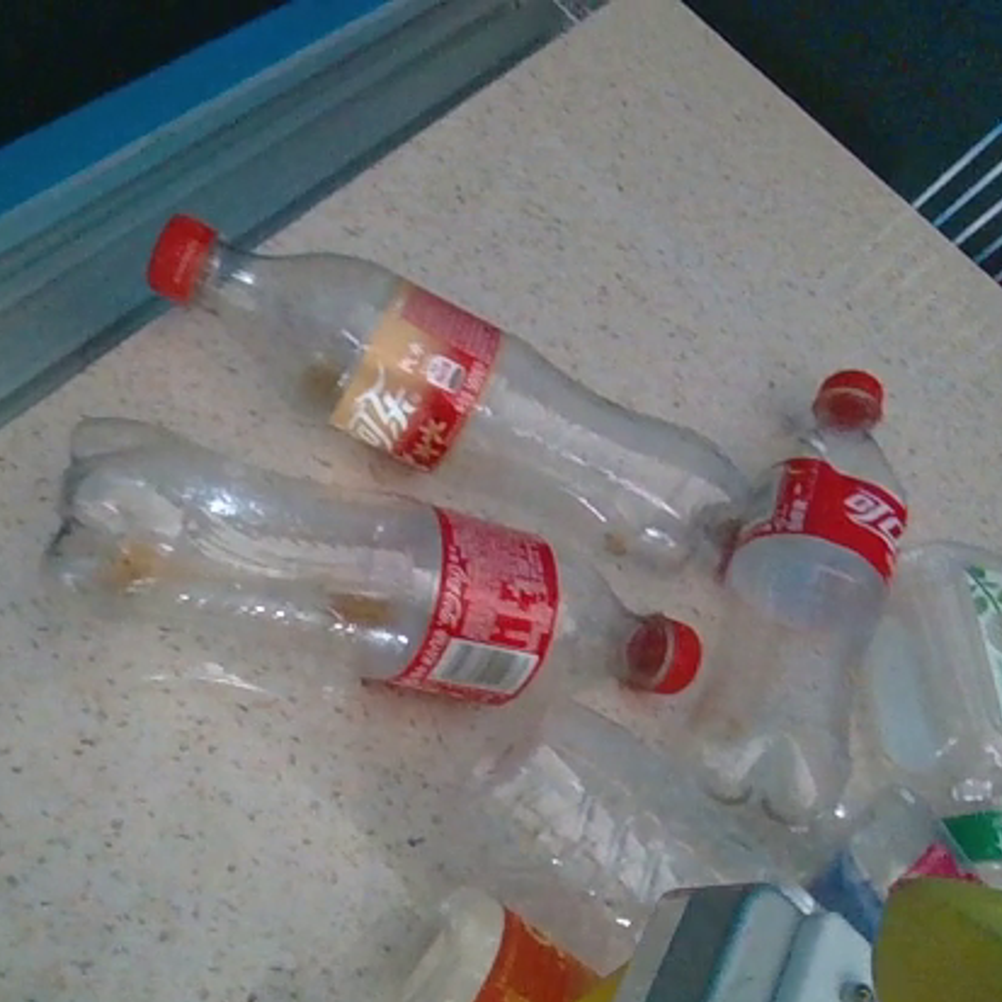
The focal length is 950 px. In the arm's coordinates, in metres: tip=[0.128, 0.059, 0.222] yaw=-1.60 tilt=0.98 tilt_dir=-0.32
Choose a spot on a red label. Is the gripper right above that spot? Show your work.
Red label: pixel (486, 644)
Spot straight below the gripper: (132, 994)
Gap right in the image ≈ 0.093 m
Gap up in the image ≈ 0.107 m
Image right, in the arm's axes = (cos(yaw), sin(yaw)) = (cos(-1.60), sin(-1.60)) = (-0.029, -1.000)
Image up, in the arm's axes = (-sin(yaw), cos(yaw)) = (1.000, -0.029)
Move = gap right × image right + gap up × image up = 0.093 × (-0.029, -1.000) + 0.107 × (1.000, -0.029) = (0.104, -0.096) m
Goal = tip + move = (0.128, 0.059) + (0.104, -0.096) = (0.232, -0.037) m
Distance to move = √(0.104² + (-0.096)²) = 0.142 m
Lined up (within 0.02 m)? 0.142 ≥ 0.02, so no
